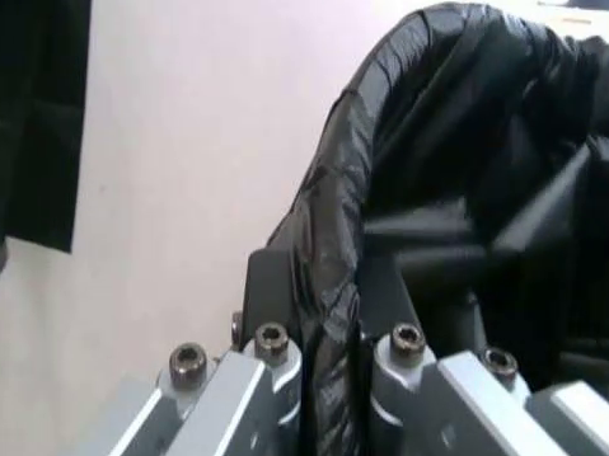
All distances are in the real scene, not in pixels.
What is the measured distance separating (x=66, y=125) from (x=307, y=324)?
0.388m

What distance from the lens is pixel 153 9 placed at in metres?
0.513

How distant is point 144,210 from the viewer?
0.566 metres

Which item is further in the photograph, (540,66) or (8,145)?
(8,145)

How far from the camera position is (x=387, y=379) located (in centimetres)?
8.7

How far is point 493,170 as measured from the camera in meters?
0.186

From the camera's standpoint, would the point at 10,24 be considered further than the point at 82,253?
No

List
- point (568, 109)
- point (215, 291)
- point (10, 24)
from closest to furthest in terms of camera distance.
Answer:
1. point (568, 109)
2. point (10, 24)
3. point (215, 291)

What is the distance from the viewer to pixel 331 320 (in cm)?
9.5

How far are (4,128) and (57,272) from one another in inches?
6.14

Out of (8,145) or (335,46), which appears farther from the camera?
(335,46)

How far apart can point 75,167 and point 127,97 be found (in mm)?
130

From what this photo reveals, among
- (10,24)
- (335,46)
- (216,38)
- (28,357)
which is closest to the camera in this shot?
(10,24)

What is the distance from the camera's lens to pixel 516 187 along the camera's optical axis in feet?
0.617

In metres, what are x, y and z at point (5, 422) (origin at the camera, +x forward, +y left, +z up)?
(0.447, 0.349, -0.170)

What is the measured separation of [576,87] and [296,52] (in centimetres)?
68.1

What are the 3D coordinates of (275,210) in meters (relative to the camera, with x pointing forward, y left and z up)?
(0.866, 0.063, 0.027)

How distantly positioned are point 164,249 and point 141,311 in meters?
0.078

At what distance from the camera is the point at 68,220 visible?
411 mm

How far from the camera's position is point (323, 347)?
3.69 inches

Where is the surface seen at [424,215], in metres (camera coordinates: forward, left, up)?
(0.180, -0.051, 0.004)

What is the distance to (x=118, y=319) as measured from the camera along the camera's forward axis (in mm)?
564

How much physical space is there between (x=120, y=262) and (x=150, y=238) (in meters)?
0.054
